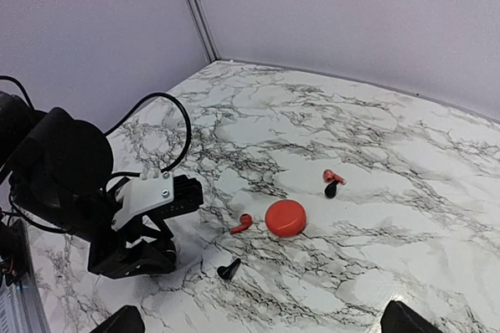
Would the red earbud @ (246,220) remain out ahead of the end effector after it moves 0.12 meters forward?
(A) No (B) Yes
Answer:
B
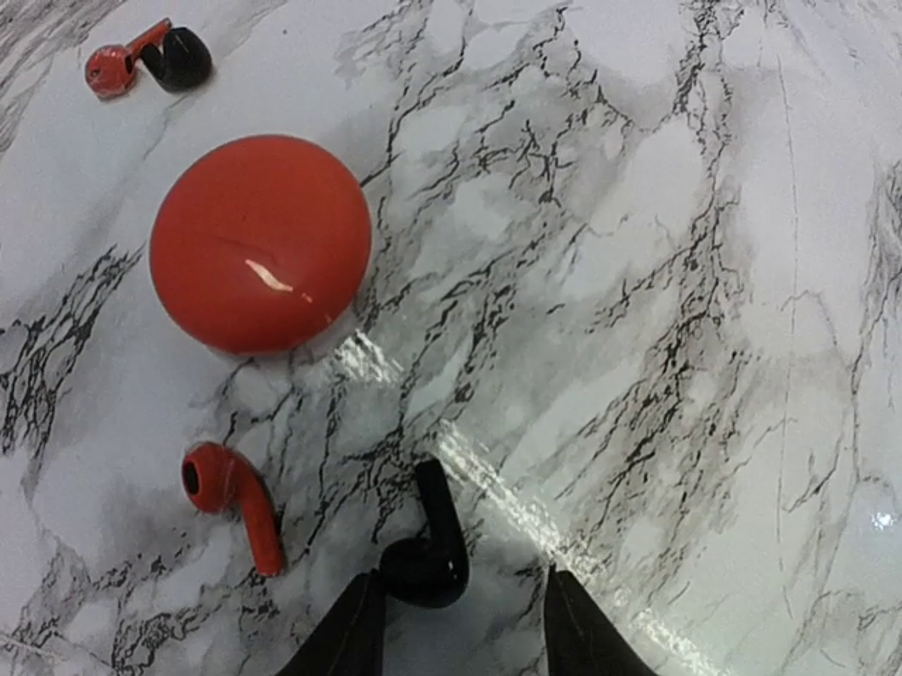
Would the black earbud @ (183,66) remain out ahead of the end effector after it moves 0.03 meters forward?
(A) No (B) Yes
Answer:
B
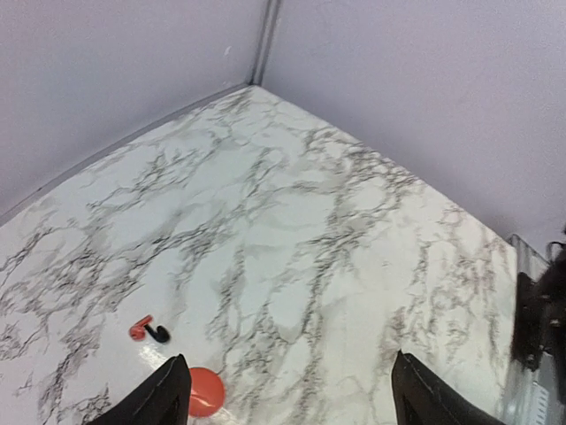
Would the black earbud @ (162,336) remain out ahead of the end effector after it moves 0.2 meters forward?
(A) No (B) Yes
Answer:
A
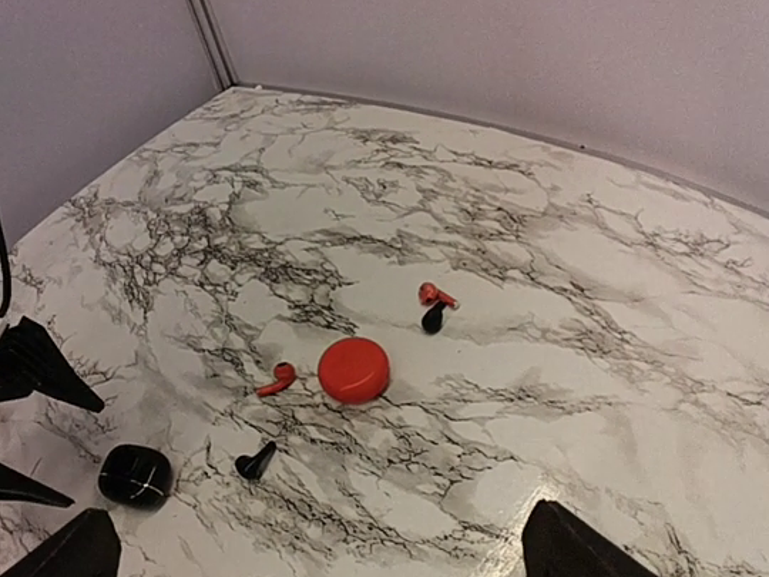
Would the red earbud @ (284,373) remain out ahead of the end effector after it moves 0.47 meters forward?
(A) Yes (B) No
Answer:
B
